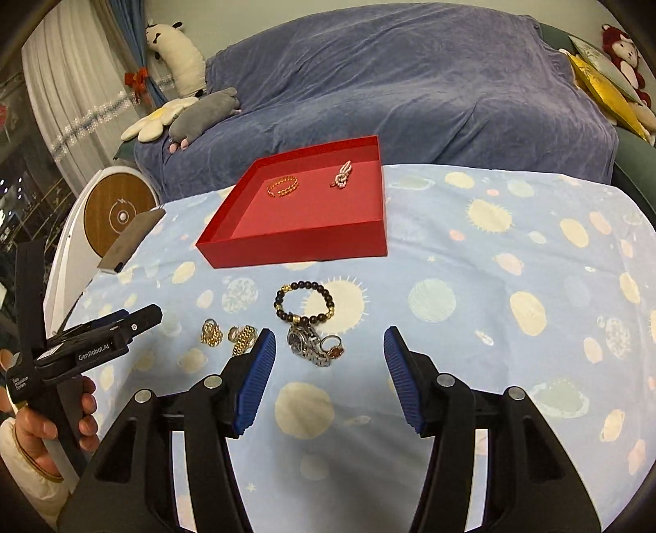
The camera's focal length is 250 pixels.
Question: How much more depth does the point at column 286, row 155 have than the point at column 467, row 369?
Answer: approx. 26.4 centimeters

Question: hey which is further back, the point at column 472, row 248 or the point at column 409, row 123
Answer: the point at column 409, row 123

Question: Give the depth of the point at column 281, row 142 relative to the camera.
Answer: approx. 82.8 centimeters

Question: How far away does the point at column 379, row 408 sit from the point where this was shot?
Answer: approx. 17.2 centimeters

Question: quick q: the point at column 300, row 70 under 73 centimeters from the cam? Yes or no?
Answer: no

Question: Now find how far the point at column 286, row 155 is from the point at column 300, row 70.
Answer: approx. 91.7 centimeters

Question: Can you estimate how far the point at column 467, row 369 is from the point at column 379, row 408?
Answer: approx. 7.8 centimeters

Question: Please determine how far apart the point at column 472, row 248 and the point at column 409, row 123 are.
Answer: approx. 60.9 centimeters

